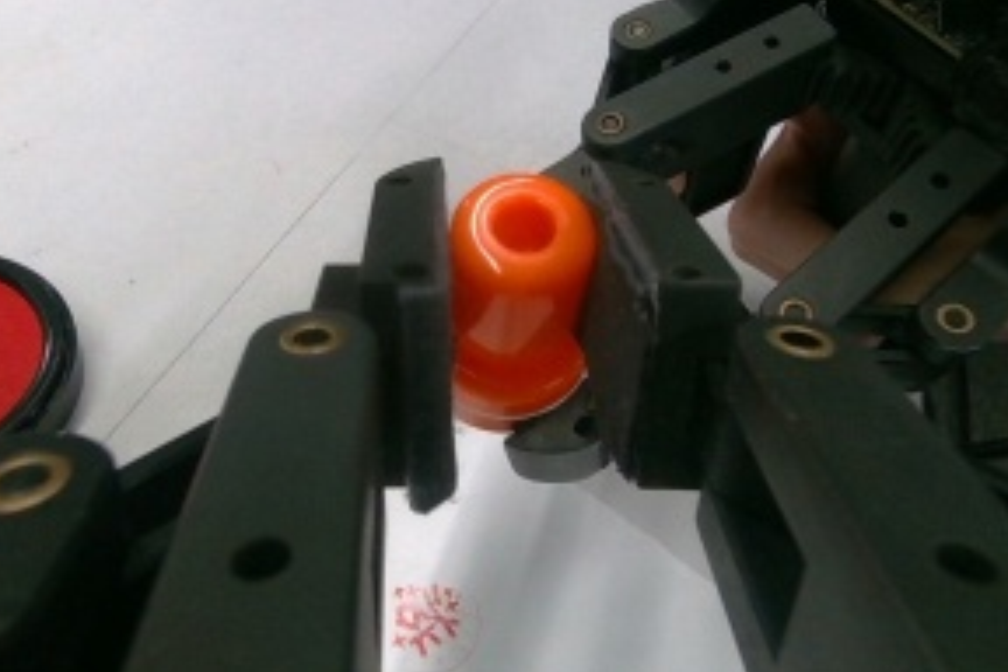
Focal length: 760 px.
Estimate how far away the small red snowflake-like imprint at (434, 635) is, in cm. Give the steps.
Physical size: about 1.7 cm
Edges: (434, 586), (434, 670)
Size in pixels = 670 - 586 = 84 px
Depth = focal length * physical size / size in pixels = 760 * 1.7 / 84 = 15.4 cm
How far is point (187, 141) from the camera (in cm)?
24.9
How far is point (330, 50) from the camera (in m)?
0.296
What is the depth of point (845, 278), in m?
0.116
